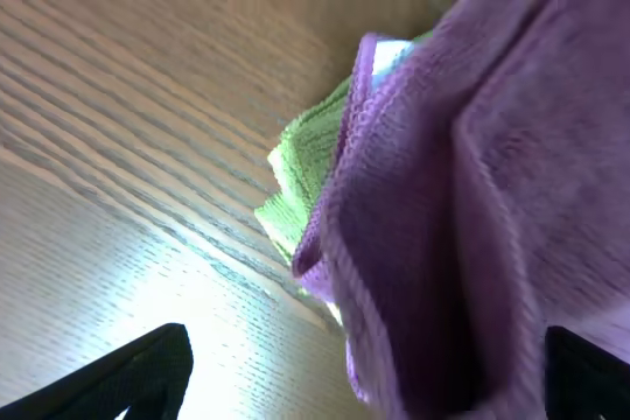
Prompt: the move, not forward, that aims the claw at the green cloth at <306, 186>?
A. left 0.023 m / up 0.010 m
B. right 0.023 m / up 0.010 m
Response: A

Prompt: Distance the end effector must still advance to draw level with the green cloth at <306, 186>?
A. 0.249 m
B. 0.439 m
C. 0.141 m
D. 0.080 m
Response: D

